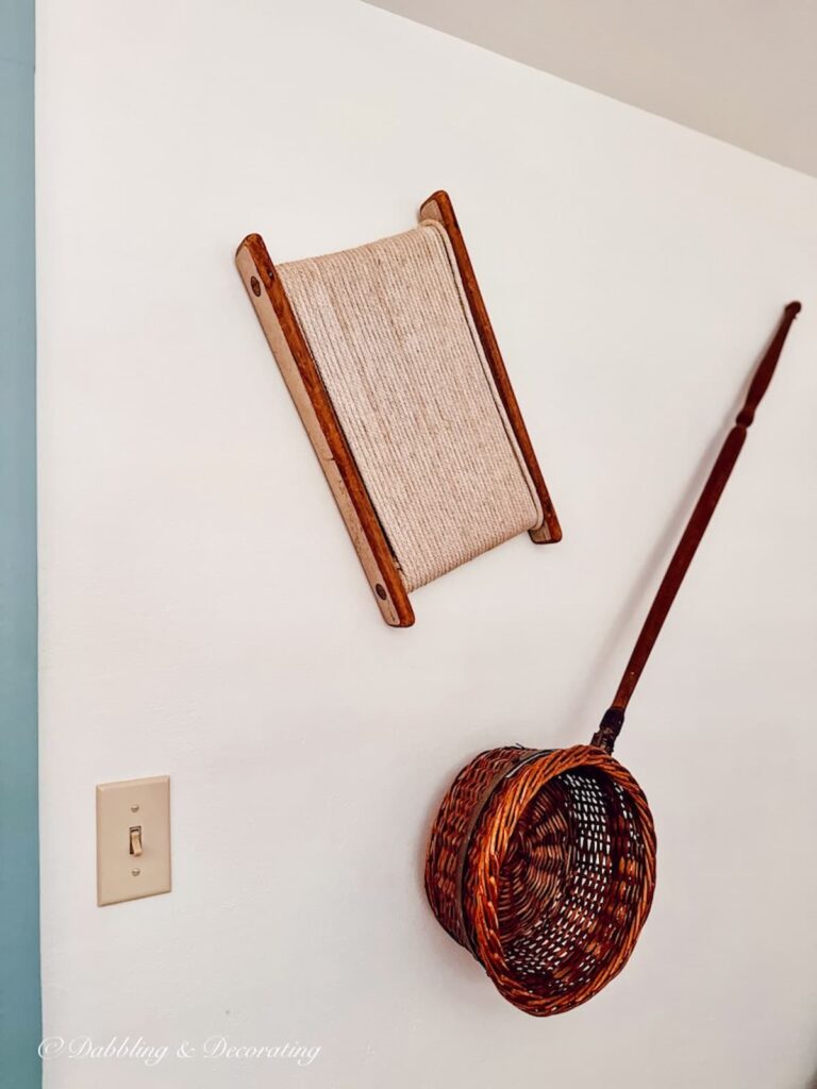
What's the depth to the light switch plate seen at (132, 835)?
1014 mm
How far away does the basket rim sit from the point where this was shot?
1044 mm
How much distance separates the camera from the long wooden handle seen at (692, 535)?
1303 mm
